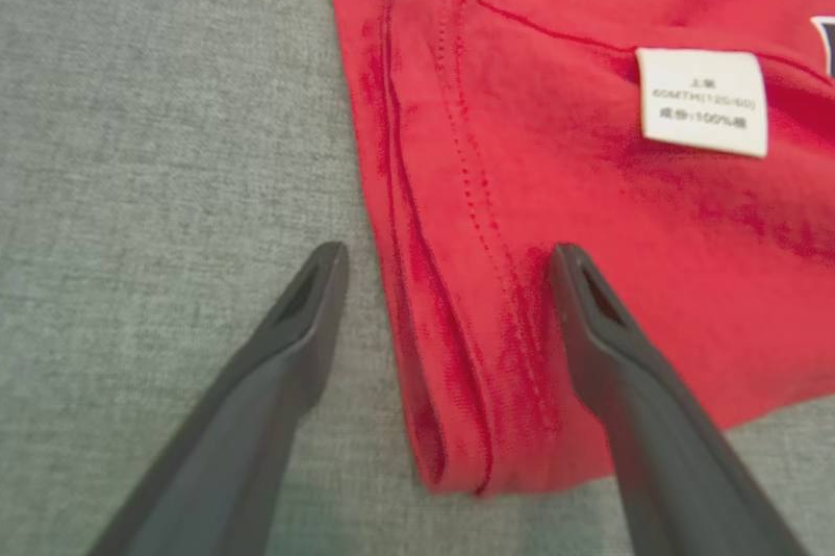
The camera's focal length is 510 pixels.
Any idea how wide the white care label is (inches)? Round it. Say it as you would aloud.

one inch

